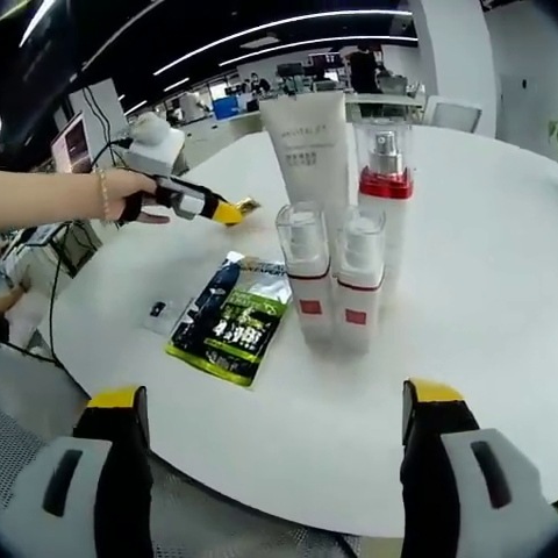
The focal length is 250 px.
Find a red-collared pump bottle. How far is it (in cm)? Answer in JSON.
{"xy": [299, 221], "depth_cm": 14.2}
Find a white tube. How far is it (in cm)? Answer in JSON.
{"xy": [305, 124], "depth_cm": 14.3}
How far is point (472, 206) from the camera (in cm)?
30.9
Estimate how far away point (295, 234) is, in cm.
14.7
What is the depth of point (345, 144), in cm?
15.0
